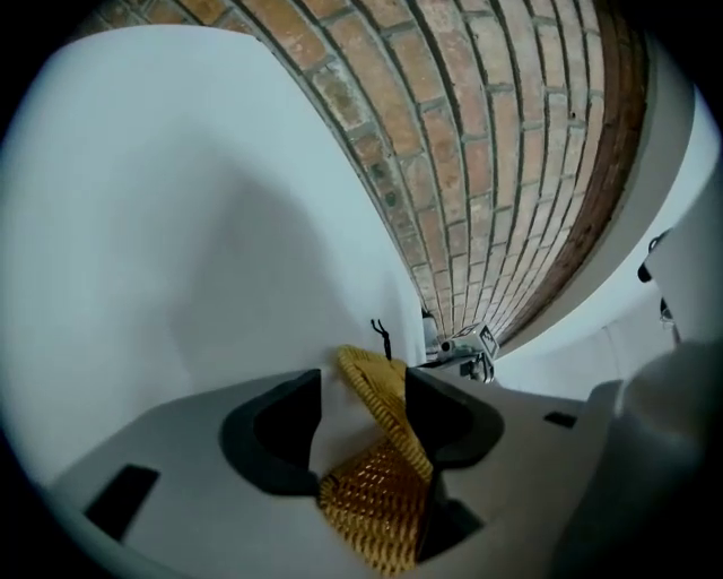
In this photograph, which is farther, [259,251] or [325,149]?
[325,149]

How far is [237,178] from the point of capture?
3.11 inches

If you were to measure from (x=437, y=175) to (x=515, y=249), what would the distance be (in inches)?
13.40

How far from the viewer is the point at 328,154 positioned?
7.34 inches

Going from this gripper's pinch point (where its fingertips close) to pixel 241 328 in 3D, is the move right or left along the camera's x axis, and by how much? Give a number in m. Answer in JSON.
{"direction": "left", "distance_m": 0.069}

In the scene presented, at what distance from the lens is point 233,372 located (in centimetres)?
6.5

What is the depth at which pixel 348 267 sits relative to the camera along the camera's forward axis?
19.0 centimetres

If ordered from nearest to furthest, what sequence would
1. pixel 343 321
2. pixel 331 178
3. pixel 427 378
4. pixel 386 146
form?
pixel 427 378 < pixel 343 321 < pixel 331 178 < pixel 386 146

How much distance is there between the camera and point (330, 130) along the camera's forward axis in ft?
0.651

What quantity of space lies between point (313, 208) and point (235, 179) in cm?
7.6

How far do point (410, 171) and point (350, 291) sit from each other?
23.4 cm

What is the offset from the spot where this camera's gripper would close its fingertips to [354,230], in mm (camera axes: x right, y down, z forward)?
(-18, -130, 108)

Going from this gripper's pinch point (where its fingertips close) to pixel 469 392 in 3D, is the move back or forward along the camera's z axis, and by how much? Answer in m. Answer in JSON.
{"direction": "back", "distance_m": 0.056}

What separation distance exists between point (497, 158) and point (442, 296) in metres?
0.500

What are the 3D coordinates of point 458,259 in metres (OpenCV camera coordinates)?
(0.270, -0.080, 0.439)

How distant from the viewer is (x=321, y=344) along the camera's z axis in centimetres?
12.8

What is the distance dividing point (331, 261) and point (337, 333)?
0.221 feet

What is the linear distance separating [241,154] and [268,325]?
11.2 cm

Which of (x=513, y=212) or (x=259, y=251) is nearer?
(x=259, y=251)

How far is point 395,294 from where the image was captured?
346mm

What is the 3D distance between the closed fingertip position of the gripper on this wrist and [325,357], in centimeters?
4.2

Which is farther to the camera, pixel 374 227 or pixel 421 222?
pixel 421 222

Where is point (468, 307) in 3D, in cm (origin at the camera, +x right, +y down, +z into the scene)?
(48.8, 8.7, 70.7)

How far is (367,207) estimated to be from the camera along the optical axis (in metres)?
0.284

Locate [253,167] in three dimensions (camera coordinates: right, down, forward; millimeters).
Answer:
(-73, -81, 89)

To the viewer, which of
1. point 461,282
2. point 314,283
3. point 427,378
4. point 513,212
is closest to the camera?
point 427,378

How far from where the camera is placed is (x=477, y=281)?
20.75 inches
